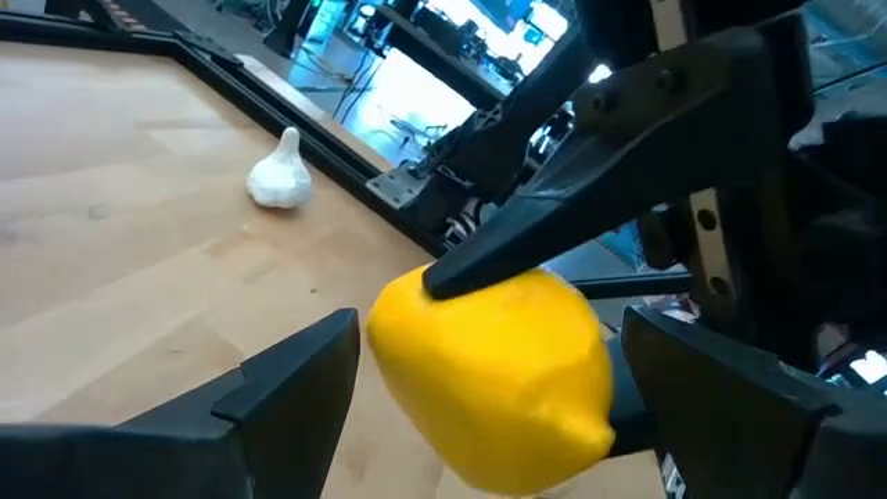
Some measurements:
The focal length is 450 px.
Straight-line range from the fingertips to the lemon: 1.0 inches.
